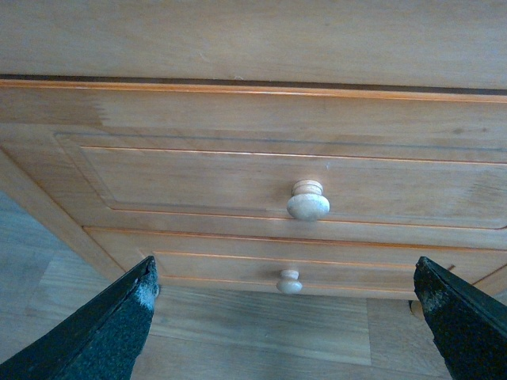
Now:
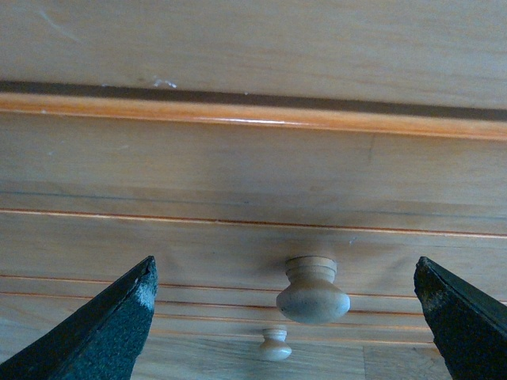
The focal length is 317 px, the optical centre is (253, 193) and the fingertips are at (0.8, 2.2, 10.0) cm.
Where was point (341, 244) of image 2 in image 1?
[322, 168]
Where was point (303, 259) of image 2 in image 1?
[302, 181]
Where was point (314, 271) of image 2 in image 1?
[309, 187]
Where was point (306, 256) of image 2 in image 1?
[303, 180]
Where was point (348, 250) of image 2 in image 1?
[328, 174]
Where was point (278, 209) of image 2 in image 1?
[286, 143]
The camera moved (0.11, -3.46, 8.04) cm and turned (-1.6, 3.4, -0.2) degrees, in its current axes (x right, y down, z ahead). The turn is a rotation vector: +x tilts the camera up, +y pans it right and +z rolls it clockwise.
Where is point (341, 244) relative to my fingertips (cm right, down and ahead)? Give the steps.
Match in image 1: (322, 168)
Lens distortion: small
Without the rotation = (322, 168) rotated by (1.6, -3.4, 0.2) degrees = (303, 160)
Shift in y = 160 - 244 = -84 px
Pixels from centre = 160 - 193 = -33 px
Depth = (focal length * move down - pixels from centre * move ahead) / shift = (317 * (-3.46) - (-33) * 8.04) / (-84) = (-1096.82 - (-265.32)) / (-84) = -831.5 / (-84) = 9.9 cm
Right of the camera = (x - centre x) * depth / focal length = (341 - 253) * 9.9 / 317 = 2.7 cm
Down from the camera = (y - centre y) * depth / focal length = (244 - 193) * 9.9 / 317 = 1.6 cm
From the fingertips = (right, down, depth) - fingertips = (2.7, 1.6, 9.9) - (0.8, 2.2, 10.0) = (1.9, -0.6, -0.1) cm
Would the fingertips close on that exact spot? yes
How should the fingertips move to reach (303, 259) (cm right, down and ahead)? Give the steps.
Match in image 1: (302, 181)
Lens distortion: small
Without the rotation = (302, 181) rotated by (1.6, -3.4, 0.2) degrees = (283, 172)
Shift in y = 172 - 259 = -87 px
Pixels from centre = 172 - 193 = -21 px
Depth = (focal length * move down - pixels from centre * move ahead) / shift = (317 * (-3.46) - (-21) * 8.04) / (-87) = (-1096.82 - (-168.84)) / (-87) = -927.98 / (-87) = 10.7 cm
Right of the camera = (x - centre x) * depth / focal length = (303 - 253) * 10.7 / 317 = 1.7 cm
Down from the camera = (y - centre y) * depth / focal length = (259 - 193) * 10.7 / 317 = 2.2 cm
From the fingertips = (right, down, depth) - fingertips = (1.7, 2.2, 10.7) - (0.8, 2.2, 10.0) = (0.9, 0.0, 0.7) cm
Would the fingertips close on that exact spot? maybe
